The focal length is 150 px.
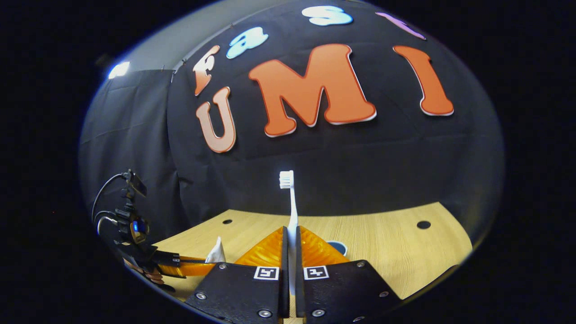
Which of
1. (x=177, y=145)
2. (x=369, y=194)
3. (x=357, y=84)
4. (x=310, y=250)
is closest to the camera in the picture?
(x=310, y=250)

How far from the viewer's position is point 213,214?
70.8cm

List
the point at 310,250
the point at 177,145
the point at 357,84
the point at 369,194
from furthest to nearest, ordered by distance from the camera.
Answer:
the point at 177,145
the point at 369,194
the point at 357,84
the point at 310,250

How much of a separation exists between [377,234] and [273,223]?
42.3 centimetres

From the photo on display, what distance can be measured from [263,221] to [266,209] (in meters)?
0.070

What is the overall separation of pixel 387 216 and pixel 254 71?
79.5 cm

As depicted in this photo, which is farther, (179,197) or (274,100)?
(179,197)

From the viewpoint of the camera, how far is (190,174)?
0.655 m

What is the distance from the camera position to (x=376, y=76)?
11.37 inches

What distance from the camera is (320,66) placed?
13.50 inches

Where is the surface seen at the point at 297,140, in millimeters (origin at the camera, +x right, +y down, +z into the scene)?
(28, -95, 475)

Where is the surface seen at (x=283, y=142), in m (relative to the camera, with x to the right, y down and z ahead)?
(-0.020, -0.093, 0.498)

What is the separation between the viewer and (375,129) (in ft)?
1.178

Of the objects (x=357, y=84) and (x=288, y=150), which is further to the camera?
(x=288, y=150)

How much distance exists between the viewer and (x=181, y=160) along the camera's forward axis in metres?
0.633

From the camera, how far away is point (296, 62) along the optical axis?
0.363 m

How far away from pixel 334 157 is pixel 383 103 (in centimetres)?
25.3

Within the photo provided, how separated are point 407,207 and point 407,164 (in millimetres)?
202

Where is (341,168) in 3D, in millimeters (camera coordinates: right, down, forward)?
(172, 12, 450)

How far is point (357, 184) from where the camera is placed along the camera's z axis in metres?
0.444

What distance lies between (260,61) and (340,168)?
54.2cm

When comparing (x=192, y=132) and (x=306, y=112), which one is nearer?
(x=306, y=112)

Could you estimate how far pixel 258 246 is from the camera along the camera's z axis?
3.88 inches
